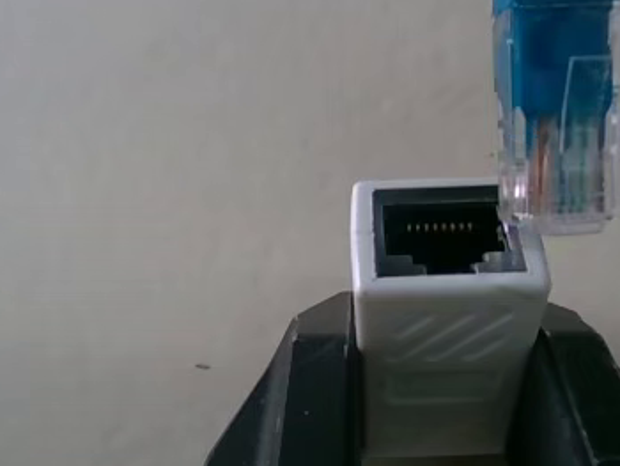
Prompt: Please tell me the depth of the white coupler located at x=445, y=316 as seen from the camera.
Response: 7.3 centimetres

